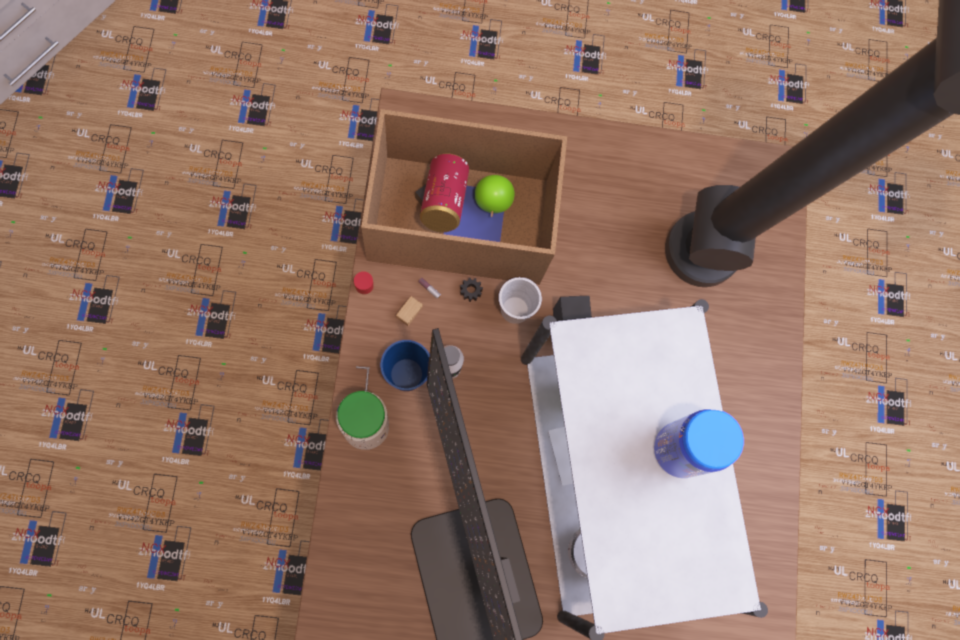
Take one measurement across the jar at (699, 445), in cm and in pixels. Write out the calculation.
Real size ≈ 7.3 cm
Opposite edges: (686, 416), (711, 472)
Size in pixels = √((711 − 686)² + (472 − 416)²) = 61 px
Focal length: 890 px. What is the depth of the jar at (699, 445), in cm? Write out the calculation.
Distance = focal length × real size / size in pixels = 890 × 7.3 / 61 = 106.5 cm
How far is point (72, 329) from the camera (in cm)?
223.1
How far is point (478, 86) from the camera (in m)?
2.477
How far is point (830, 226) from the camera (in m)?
2.456
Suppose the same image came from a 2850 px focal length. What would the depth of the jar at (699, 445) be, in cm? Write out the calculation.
Distance = focal length × real size / size in pixels = 2850 × 7.3 / 61 = 341.1 cm
